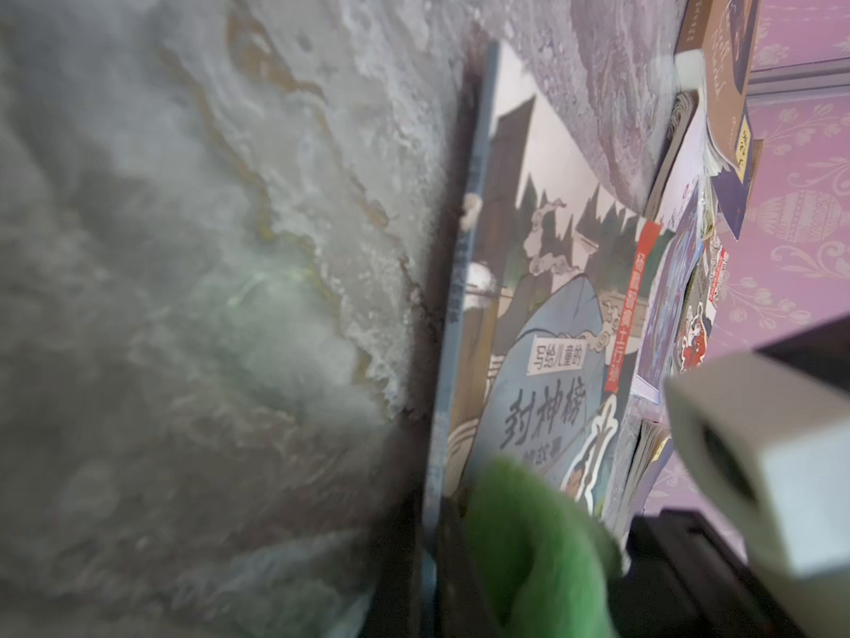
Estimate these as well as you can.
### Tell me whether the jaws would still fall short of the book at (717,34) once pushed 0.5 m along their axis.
No.

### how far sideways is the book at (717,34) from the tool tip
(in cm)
18.0 cm right.

